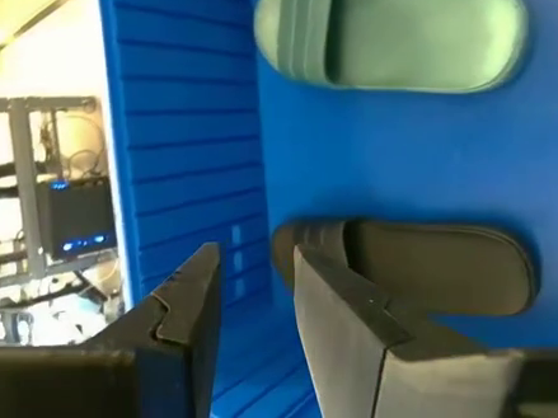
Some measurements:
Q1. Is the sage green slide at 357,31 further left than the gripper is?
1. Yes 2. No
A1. 2

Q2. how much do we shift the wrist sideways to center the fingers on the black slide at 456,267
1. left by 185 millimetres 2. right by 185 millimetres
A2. 2

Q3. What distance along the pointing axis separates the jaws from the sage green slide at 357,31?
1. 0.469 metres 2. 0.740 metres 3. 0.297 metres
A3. 3

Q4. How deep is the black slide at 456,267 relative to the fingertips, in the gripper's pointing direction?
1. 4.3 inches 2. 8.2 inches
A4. 2

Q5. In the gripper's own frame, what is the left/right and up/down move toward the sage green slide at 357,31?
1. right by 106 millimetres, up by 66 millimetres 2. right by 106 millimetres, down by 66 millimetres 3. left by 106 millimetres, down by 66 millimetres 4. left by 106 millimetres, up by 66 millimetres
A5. 1

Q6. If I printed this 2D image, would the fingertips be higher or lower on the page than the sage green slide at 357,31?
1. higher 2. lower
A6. 2

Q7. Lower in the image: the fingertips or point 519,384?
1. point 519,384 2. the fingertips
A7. 1

